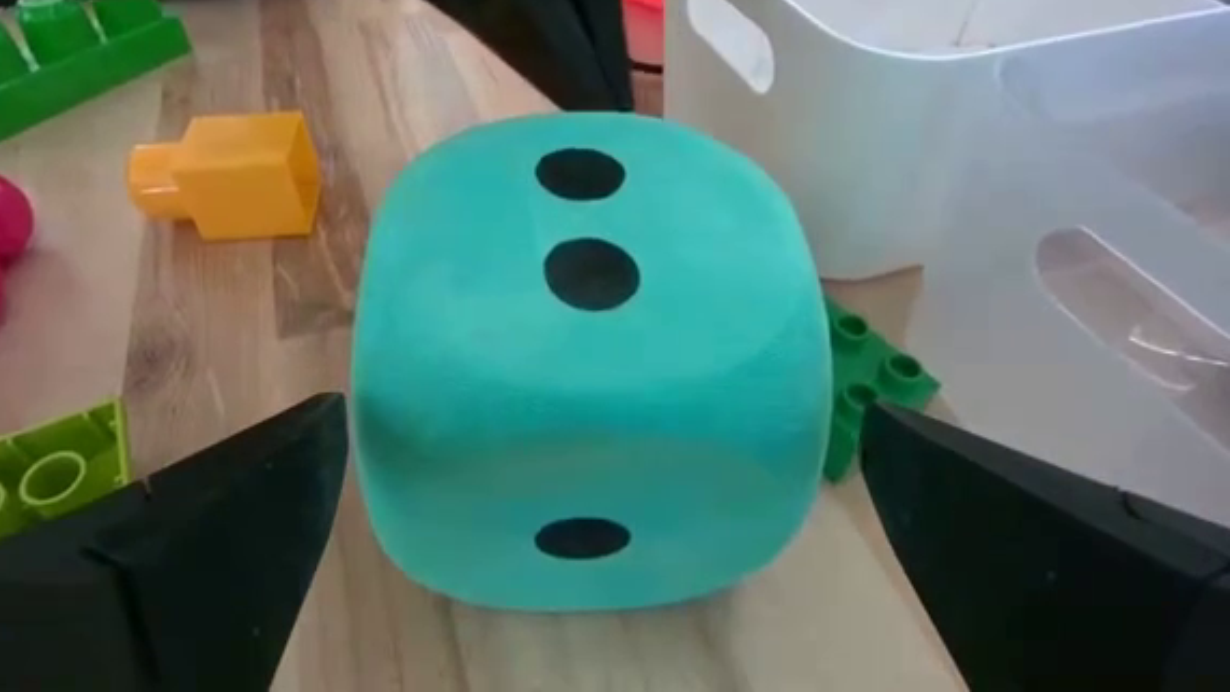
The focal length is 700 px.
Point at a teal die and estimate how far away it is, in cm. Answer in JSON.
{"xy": [584, 356], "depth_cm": 10.5}
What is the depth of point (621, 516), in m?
0.117
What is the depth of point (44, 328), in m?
0.214
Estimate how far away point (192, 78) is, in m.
0.320
